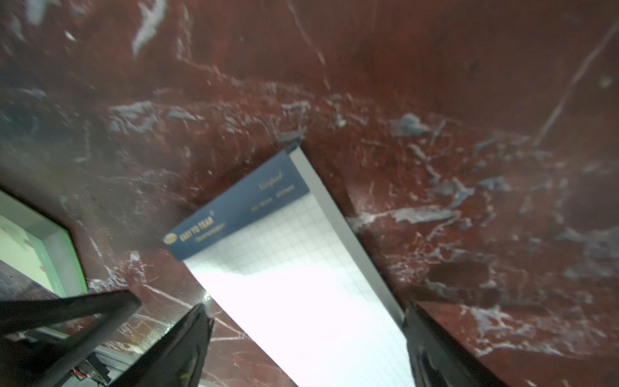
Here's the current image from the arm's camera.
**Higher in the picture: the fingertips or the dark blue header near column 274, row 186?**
the dark blue header near column 274, row 186

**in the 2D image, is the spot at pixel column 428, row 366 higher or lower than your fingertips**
lower

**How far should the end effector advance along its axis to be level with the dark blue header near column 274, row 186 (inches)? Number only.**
0.4

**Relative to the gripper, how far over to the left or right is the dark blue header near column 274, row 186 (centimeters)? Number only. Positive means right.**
-1.2

